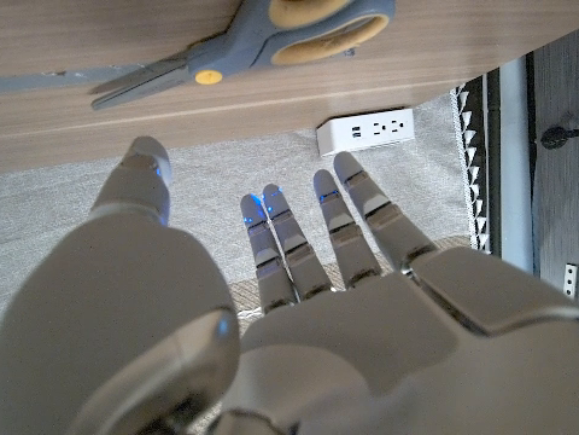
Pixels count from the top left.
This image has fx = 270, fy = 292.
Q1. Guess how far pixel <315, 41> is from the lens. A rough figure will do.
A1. 0.16m.

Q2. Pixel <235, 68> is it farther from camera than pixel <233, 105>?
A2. No.

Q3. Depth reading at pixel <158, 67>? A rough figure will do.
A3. 0.17m.

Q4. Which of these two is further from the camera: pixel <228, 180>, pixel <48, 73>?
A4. Pixel <228, 180>.

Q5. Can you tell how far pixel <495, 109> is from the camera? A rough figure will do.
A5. 0.48m.

